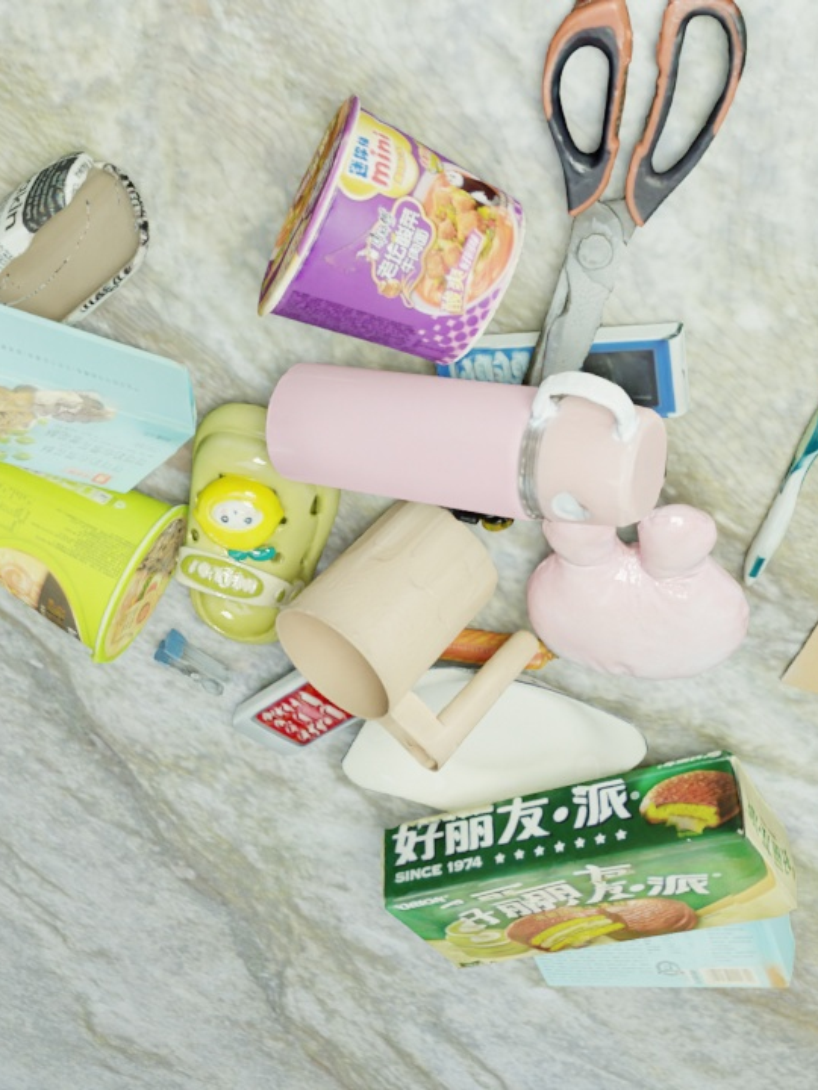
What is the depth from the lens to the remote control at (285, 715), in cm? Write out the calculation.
Edge pixels: (232, 722), (354, 717)
Actual span parallel to the image plane: about 8.2 cm
Span in the image = sqrt((354 - 232)^2 + (722 - 717)^2) = 122 px
Focal length: about 1390 px
Distance = focal length * actual span / span in the image = 1390 * 8.2 / 122 = 93.4 cm
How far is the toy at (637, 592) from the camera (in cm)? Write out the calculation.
Edge pixels: (526, 604), (749, 606)
Actual span parallel to the image plane: about 12.2 cm
Span in the image = sqrt((749 - 526)^2 + (606 - 604)^2) = 223 px
Distance = focal length * actual span / span in the image = 1390 * 12.2 / 223 = 76.0 cm
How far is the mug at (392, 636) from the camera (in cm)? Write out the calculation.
Edge pixels: (337, 559), (490, 710)
Actual span parallel to the image plane: about 12.2 cm
Span in the image = sqrt((490 - 337)^2 + (710 - 559)^2) = 215 px
Distance = focal length * actual span / span in the image = 1390 * 12.2 / 215 = 78.9 cm
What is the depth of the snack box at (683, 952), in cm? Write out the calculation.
Edge pixels: (545, 983), (795, 945)
Actual span parallel to the image plane: about 17.4 cm
Span in the image = sqrt((795 - 545)^2 + (983 - 945)^2) = 253 px
Distance = focal length * actual span / span in the image = 1390 * 17.4 / 253 = 95.6 cm
